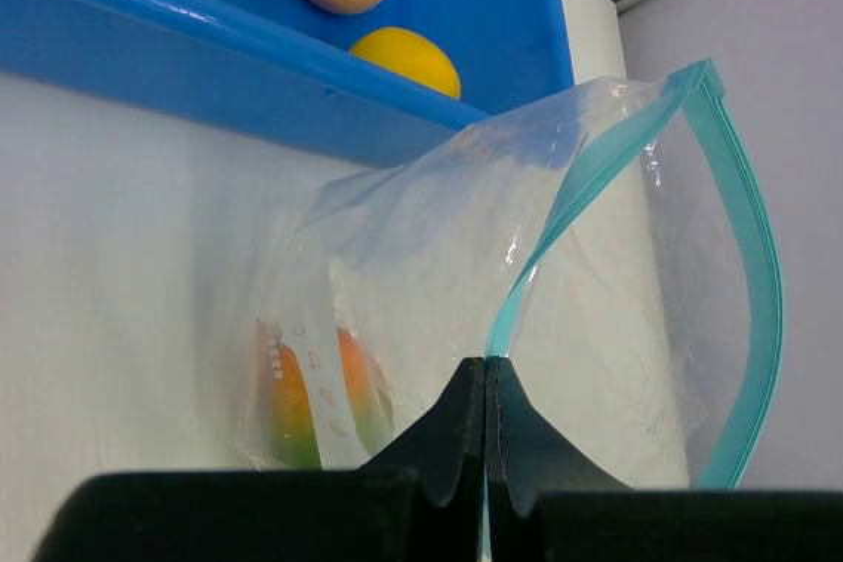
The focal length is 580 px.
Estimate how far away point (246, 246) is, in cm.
33.1
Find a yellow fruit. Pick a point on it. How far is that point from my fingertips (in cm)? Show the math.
Where the fingertips would meet: pixel (485, 373), depth ≈ 14.9 cm
Yellow fruit: pixel (396, 49), depth ≈ 35.4 cm
Ahead = object depth − fingertip depth = 35.4 − 14.9 = 20.5 cm
Right of the fingertips ≈ -5.3 cm
Down from the fingertips ≈ -17.2 cm
Straight-line distance = √(ahead² + right² + down²) = √(20.5² + (-5.3)² + (-17.2)²) = 27.3 cm
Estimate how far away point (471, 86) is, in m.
0.436
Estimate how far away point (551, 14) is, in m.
0.406
